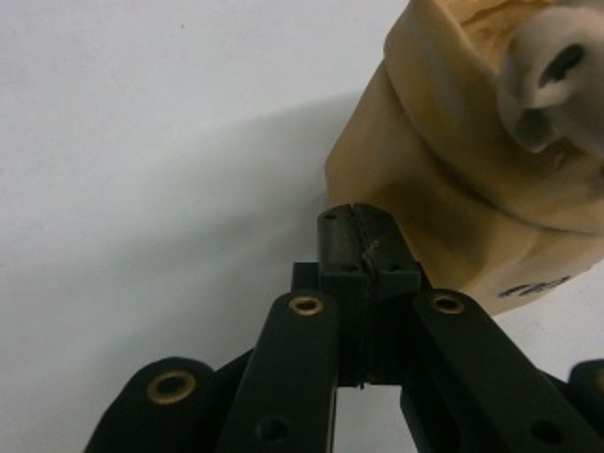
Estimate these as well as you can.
How much distance separates the camera from the point at x=242, y=140, in millimetres?
=> 148
I wonder if the point at x=385, y=159 is further away from the camera than the point at x=219, y=38. Answer yes or no.
=> No.
What distance separates the point at x=48, y=374 from the camera, in millimetres?
=> 106
